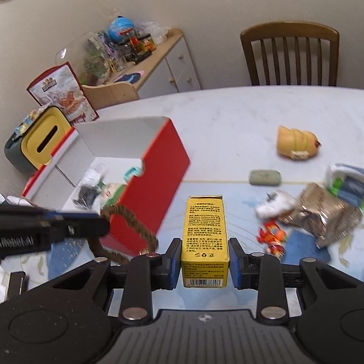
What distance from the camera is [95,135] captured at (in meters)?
0.476

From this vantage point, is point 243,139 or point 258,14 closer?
point 243,139

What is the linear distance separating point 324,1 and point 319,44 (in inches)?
8.98

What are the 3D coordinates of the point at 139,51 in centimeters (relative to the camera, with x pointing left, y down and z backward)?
(19.5, -56.3, -89.4)

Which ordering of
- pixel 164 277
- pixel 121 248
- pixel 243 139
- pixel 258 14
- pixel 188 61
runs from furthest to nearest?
pixel 188 61
pixel 258 14
pixel 243 139
pixel 121 248
pixel 164 277

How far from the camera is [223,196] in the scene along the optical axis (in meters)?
0.357

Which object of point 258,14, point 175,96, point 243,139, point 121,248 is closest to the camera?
point 121,248

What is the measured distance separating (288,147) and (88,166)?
434mm

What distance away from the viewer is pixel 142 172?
313 millimetres

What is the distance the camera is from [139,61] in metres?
0.841

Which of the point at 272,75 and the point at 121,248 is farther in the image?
the point at 272,75

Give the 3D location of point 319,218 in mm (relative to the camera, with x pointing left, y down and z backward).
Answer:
(-164, 43, -243)

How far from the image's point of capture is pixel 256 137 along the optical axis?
0.414m

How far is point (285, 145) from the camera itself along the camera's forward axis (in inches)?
13.25

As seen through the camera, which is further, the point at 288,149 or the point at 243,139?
the point at 243,139

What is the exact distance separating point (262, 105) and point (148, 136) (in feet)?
0.825

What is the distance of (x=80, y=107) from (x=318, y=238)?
0.671m

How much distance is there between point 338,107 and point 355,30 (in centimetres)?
76.4

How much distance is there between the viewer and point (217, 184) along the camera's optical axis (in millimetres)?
376

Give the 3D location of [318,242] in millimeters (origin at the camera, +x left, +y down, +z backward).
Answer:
(-162, 74, -241)

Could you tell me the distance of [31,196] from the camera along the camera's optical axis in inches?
15.80

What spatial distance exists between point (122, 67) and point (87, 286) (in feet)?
3.182

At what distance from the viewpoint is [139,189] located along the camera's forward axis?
1.020 ft
